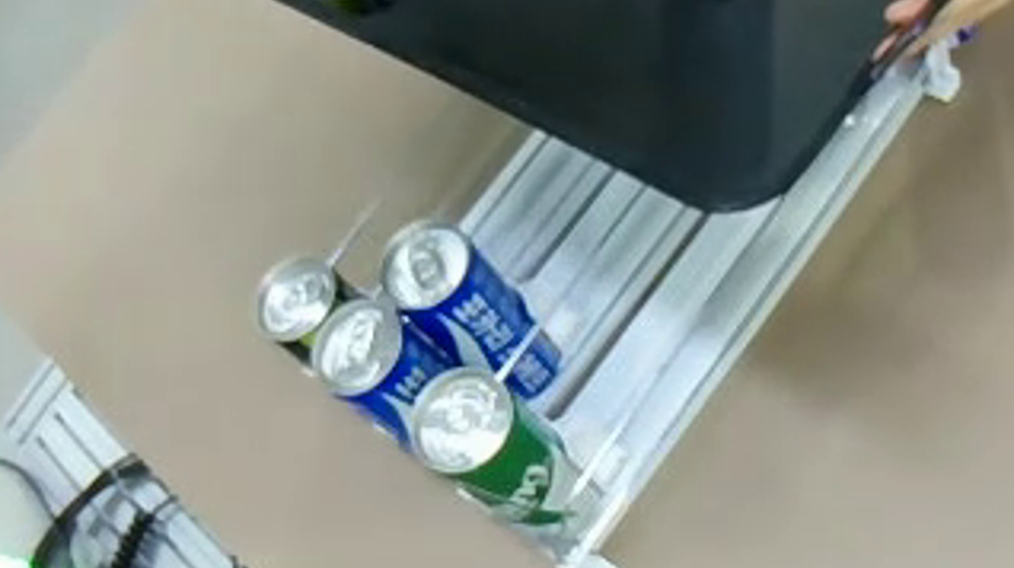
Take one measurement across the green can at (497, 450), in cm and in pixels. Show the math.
Actual span ≈ 4.8 cm
Endpoints: (464, 489), (531, 412)
Span in pixels = √((531 - 464)² + (489 - 412)²) = 102 px
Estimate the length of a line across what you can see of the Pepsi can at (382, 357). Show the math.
Actual span ≈ 4.7 cm
Endpoints: (351, 401), (407, 324)
Span in pixels = √((407 - 351)² + (401 - 324)²) = 95 px
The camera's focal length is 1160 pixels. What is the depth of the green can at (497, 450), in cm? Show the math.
Depth = focal length × actual span / span in pixels = 1160 × 4.8 / 102 = 54.6 cm
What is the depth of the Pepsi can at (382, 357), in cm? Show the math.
Depth = focal length × actual span / span in pixels = 1160 × 4.7 / 95 = 57.4 cm
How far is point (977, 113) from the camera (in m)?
0.681
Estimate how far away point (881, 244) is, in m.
0.665
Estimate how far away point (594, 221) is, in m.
0.725
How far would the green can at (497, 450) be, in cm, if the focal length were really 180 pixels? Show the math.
Depth = focal length × actual span / span in pixels = 180 × 4.8 / 102 = 8.5 cm
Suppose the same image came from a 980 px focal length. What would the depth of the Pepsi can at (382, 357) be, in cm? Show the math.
Depth = focal length × actual span / span in pixels = 980 × 4.7 / 95 = 48.5 cm
